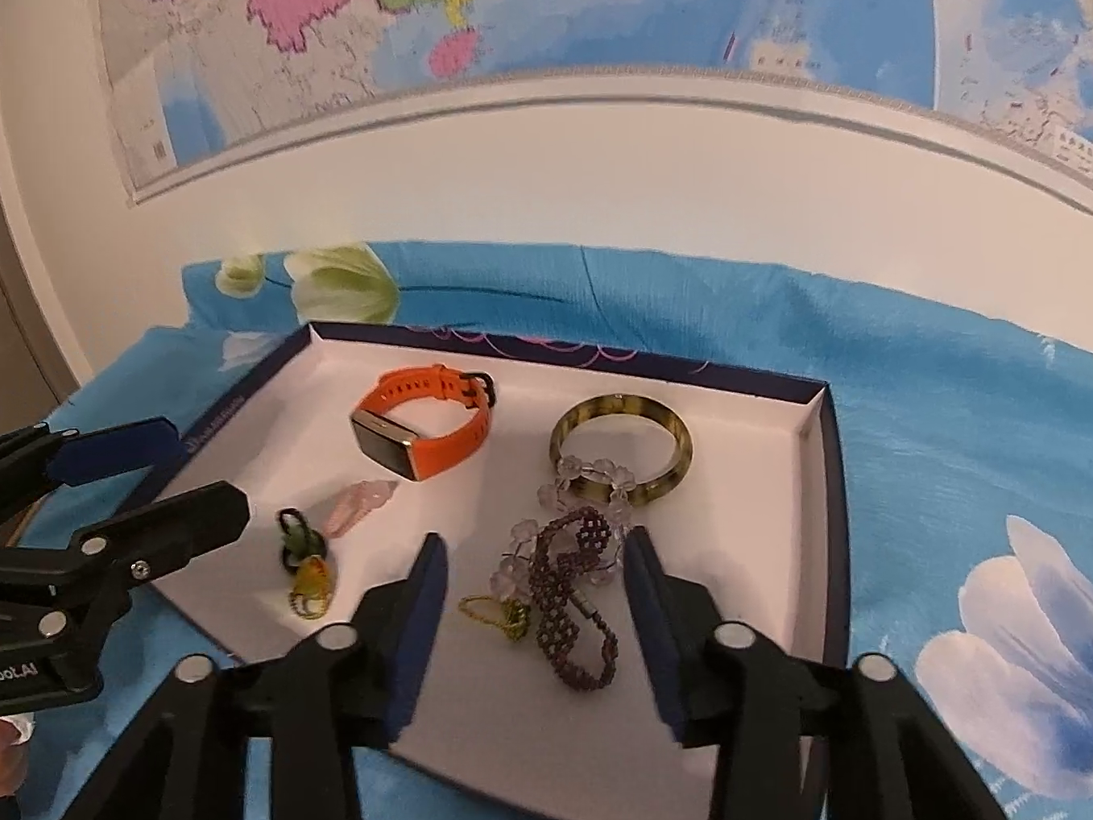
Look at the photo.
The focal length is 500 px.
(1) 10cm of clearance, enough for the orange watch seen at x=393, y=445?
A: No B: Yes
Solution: B
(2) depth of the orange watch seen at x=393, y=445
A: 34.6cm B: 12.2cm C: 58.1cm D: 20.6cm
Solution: D
